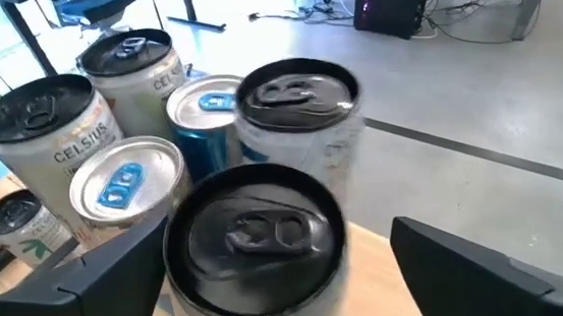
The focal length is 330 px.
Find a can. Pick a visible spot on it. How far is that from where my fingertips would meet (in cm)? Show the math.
Where the fingertips would meet: at (290, 227), depth ≈ 10.9 cm
Can: at (130, 63), depth ≈ 18.2 cm
Ahead = object depth − fingertip depth = 18.2 − 10.9 = 7.3 cm
Right of the fingertips ≈ -8.1 cm
Down from the fingertips ≈ -7.8 cm
Total distance = √(ahead² + right² + down²) = √(7.3² + (-8.1)² + (-7.8)²) = 13.4 cm
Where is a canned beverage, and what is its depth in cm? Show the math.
Location: (46, 126)
Edge pixels: (29, 188), (109, 110)
Span in the image = √((109 − 29)² + (188 − 110)²) = 112 px
Real span ≈ 5.4 cm
Depth = focal length × real span ÷ span in the image = 330 × 5.4 ÷ 112 = 15.9 cm
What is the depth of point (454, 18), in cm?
252.8
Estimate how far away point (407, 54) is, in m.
2.273
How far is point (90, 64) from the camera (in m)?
0.185
